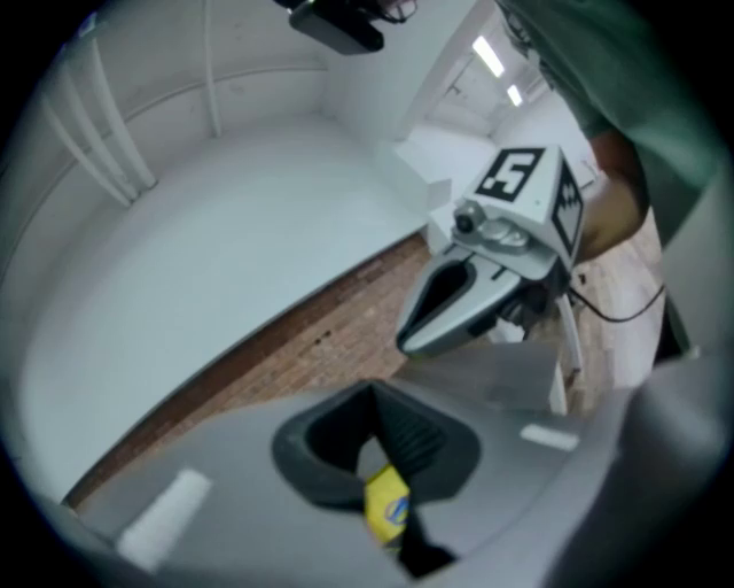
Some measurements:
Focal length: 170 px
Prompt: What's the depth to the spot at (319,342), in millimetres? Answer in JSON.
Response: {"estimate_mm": 764}

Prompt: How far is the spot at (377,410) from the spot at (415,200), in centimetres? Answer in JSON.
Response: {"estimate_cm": 119.4}

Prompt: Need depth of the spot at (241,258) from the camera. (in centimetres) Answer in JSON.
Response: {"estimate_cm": 60.6}

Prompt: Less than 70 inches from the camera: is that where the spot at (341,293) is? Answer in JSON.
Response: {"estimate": true}

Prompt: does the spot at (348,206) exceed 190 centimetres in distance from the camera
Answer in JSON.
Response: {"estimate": false}

